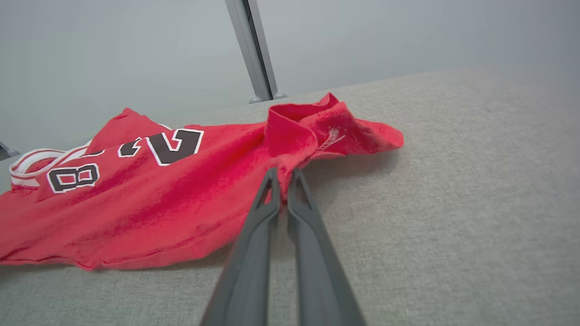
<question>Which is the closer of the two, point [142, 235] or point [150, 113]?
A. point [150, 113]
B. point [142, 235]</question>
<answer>B</answer>
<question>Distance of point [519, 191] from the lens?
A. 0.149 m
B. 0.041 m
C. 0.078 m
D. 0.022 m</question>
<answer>A</answer>
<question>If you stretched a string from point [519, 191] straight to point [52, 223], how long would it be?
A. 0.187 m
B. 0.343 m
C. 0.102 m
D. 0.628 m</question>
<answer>B</answer>
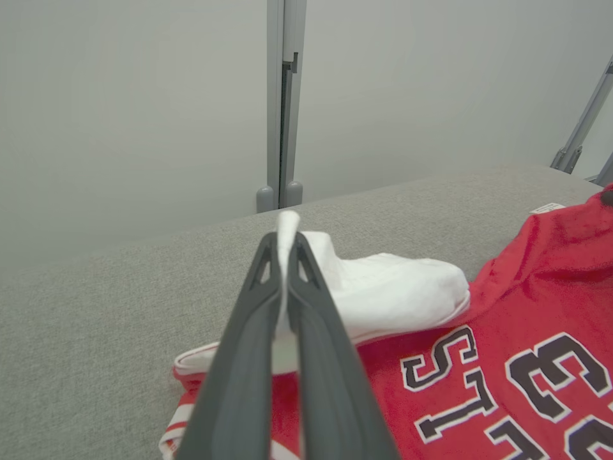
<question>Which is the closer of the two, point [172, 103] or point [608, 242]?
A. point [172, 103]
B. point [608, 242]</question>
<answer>B</answer>
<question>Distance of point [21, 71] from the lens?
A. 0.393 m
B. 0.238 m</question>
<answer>A</answer>
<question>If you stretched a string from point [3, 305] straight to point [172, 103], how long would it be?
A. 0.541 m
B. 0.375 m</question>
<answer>B</answer>
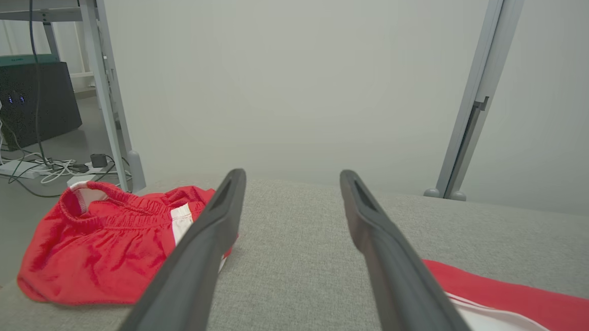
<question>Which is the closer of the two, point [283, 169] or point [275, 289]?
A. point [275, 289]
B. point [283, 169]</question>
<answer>A</answer>
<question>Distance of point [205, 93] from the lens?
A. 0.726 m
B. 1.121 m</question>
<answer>A</answer>
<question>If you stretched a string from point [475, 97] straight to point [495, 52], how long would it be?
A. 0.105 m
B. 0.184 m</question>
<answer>A</answer>
